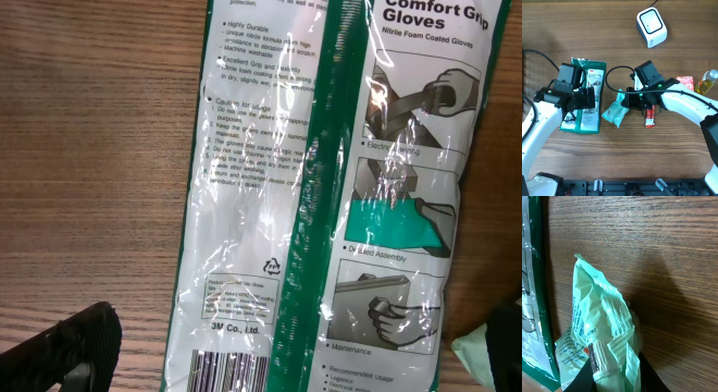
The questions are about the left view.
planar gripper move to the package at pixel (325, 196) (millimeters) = 10 right, 1 up
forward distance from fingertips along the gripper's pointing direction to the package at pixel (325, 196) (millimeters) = 74
